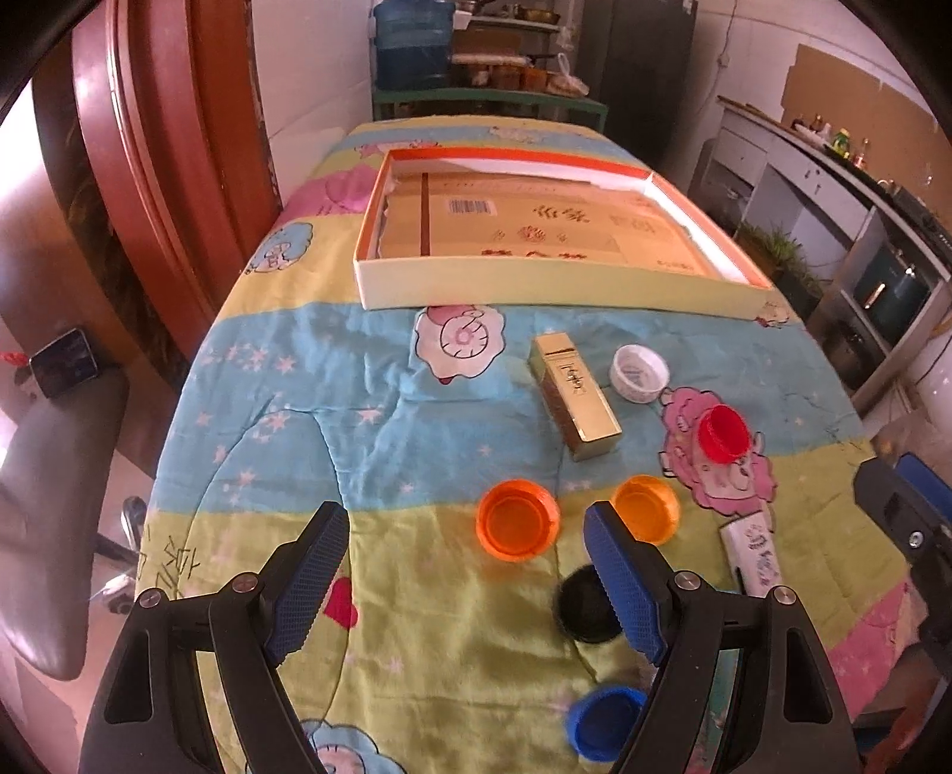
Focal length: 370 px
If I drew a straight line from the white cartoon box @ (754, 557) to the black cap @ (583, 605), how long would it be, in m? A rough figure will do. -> 0.09 metres
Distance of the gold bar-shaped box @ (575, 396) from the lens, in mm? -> 154 millimetres
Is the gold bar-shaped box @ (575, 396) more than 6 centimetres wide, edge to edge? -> No
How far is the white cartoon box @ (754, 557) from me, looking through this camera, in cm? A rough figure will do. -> 12 centimetres
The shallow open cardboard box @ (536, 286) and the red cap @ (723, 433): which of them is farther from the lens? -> The shallow open cardboard box
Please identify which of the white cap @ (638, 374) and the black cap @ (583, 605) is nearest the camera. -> The black cap
